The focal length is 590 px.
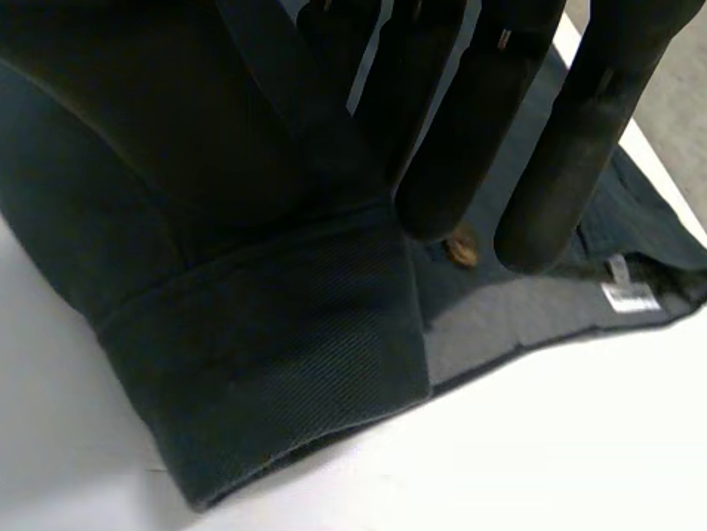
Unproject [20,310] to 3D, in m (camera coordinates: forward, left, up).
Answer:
(0.116, 0.067, -0.009)

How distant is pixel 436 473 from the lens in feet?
0.560

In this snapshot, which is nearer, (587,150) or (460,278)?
(587,150)

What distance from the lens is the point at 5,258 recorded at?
0.119 m

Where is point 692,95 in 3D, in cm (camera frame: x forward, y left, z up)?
(58.1, -34.2, 17.1)

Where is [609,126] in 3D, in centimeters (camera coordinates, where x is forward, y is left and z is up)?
(12.0, -5.3, 2.9)

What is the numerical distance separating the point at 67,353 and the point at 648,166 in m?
0.564

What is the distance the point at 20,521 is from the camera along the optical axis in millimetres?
100

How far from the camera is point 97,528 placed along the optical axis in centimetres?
10.7

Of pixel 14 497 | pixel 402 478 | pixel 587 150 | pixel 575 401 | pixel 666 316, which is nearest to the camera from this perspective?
pixel 14 497

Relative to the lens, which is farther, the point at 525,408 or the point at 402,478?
the point at 525,408

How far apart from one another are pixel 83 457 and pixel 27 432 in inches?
0.44

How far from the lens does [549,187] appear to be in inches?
4.89

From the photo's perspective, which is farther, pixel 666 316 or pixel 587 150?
pixel 666 316

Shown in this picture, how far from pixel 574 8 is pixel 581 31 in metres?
0.029

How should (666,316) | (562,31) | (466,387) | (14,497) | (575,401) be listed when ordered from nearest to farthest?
(14,497) → (466,387) → (575,401) → (666,316) → (562,31)

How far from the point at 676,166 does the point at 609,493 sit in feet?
1.570

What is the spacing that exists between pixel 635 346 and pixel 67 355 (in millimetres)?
284

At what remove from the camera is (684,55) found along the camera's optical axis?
1.910 ft

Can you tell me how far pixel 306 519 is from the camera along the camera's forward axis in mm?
136

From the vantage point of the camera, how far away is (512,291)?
0.810 ft

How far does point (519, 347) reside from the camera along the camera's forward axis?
0.232 m

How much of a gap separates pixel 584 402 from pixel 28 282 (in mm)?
215
